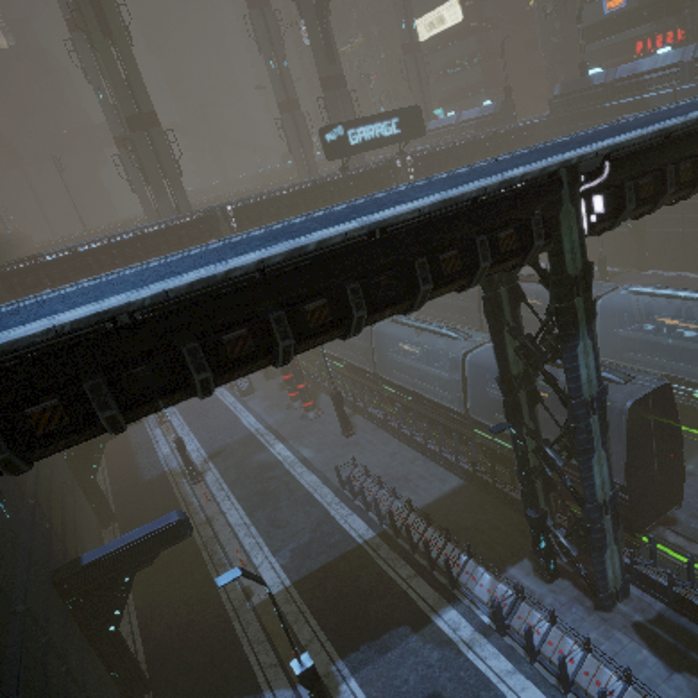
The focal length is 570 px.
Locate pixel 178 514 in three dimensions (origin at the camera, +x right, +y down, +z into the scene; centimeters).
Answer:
(-484, 484, 1693)

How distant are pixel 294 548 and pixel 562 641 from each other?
1120 cm

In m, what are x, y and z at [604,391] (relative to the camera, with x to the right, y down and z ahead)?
(6.13, 1.02, 13.05)

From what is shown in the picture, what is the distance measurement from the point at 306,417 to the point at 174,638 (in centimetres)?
1538

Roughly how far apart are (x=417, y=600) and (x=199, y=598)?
8348 mm

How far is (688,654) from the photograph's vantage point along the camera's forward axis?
12899 mm

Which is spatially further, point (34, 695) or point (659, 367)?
point (659, 367)

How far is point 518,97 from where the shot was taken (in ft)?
226

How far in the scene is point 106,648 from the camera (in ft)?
54.2

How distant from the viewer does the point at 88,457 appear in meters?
27.1

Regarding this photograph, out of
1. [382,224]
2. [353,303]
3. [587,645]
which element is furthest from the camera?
[587,645]

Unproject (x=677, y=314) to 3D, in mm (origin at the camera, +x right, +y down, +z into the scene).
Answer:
(13611, -1423, 22412)

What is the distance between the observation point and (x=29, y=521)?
17.0 m

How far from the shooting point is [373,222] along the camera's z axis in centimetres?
829

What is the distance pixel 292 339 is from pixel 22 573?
10.3m

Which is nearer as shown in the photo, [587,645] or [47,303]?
[47,303]

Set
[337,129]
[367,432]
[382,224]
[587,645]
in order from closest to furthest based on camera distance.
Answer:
[382,224] → [587,645] → [367,432] → [337,129]

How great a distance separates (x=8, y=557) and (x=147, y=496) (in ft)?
52.5

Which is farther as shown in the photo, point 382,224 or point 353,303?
point 353,303

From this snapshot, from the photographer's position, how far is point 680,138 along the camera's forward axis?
11.8m

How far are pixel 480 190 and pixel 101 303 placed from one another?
5.67 m

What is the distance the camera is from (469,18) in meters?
65.1

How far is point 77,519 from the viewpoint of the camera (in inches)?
914
